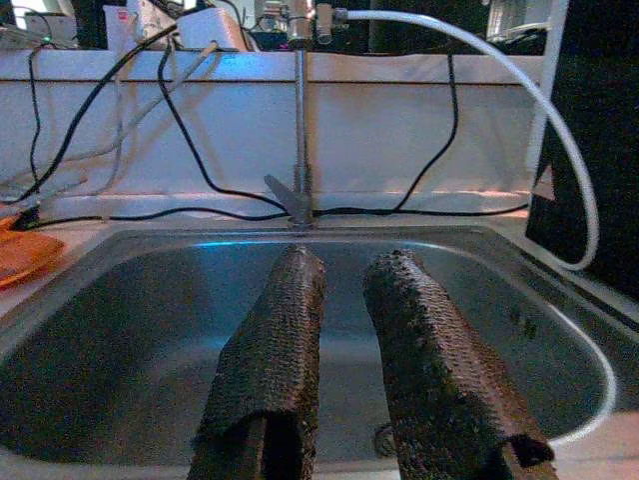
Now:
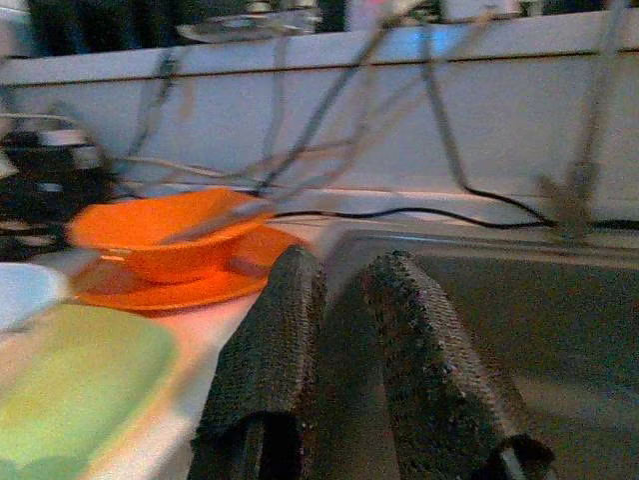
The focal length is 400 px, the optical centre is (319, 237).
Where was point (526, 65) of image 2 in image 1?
[255, 87]
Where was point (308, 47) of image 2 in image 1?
[62, 61]
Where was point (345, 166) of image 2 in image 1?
[116, 172]
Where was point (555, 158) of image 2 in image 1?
[288, 161]
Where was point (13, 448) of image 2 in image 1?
out of view
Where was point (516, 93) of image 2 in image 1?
[251, 109]
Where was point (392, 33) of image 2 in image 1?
[140, 55]
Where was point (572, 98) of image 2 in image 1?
[292, 115]
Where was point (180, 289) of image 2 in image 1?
out of view
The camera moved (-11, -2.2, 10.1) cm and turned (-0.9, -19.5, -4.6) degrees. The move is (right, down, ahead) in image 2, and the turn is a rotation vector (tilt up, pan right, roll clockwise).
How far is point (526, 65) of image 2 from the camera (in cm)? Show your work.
Same point in image 1: (255, 87)
Lens distortion: small
With the camera's turn undone = (255, 87) rotated by (0.9, 19.5, 4.6) degrees = (405, 79)
Parallax in x = 405 - 526 = -121 px
Pixels from centre = 405 - 319 = 86 px
Depth = (focal length * move right - pixels from centre * move ahead) / parallax = (400 * (-11) - 86 * 10.1) / (-121) = (-4400 - 868.6) / (-121) = -5268.6 / (-121) = 43.5 cm
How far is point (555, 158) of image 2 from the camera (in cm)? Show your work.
Same point in image 1: (288, 161)
Lens distortion: small
With the camera's turn undone = (288, 161) rotated by (0.9, 19.5, 4.6) degrees = (434, 155)
Parallax in x = 434 - 555 = -121 px
Pixels from centre = 434 - 319 = 115 px
Depth = (focal length * move right - pixels from centre * move ahead) / parallax = (400 * (-11) - 115 * 10.1) / (-121) = (-4400 - 1161.5) / (-121) = -5561.5 / (-121) = 46.0 cm
